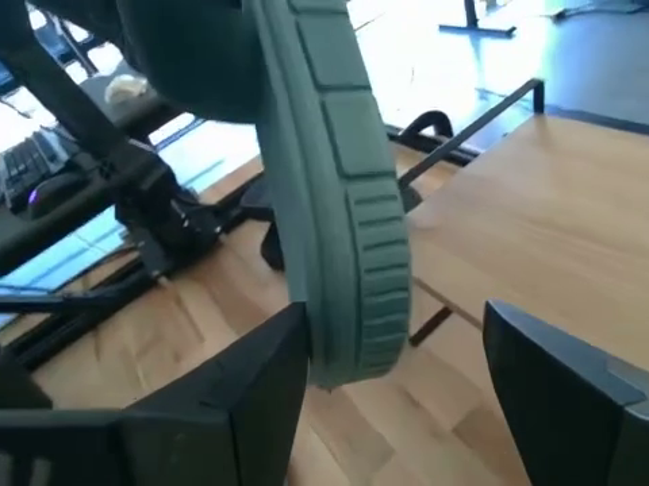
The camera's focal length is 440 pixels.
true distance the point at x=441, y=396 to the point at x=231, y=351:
0.354 m
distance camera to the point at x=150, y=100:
0.954 m
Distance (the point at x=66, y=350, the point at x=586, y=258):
0.677 m
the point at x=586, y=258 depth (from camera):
0.261 m
